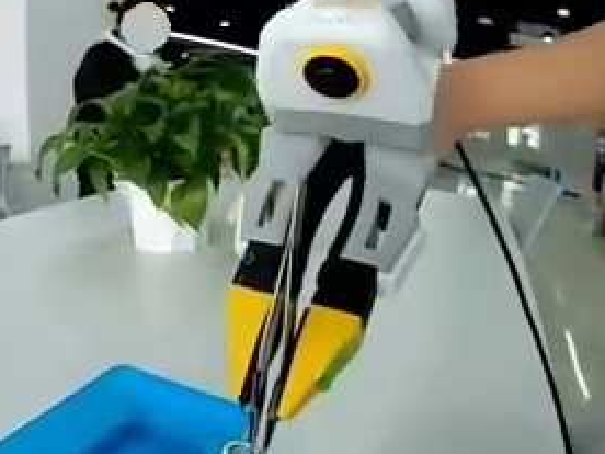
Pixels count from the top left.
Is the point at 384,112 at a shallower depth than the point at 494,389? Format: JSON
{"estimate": true}

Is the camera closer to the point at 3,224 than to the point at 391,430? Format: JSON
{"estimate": false}

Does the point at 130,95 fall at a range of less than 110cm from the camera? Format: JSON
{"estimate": true}

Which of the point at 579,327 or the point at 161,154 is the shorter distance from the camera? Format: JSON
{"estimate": "point at 161,154"}

